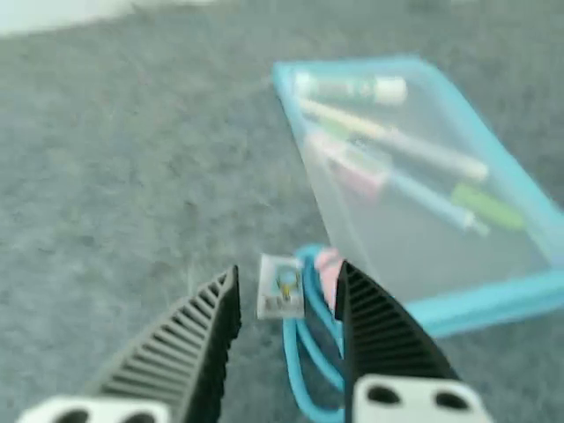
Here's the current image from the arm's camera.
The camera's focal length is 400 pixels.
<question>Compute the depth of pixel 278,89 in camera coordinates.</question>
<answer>0.29 m</answer>
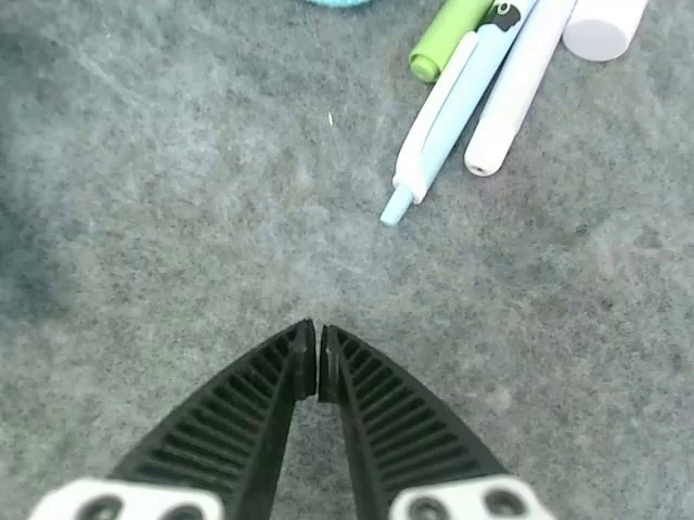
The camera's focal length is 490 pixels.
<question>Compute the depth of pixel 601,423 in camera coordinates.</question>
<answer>0.15 m</answer>
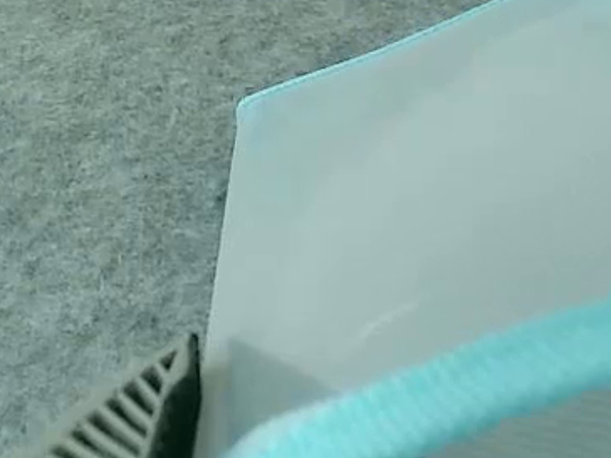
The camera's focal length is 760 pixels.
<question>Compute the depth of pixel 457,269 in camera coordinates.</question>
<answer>0.19 m</answer>
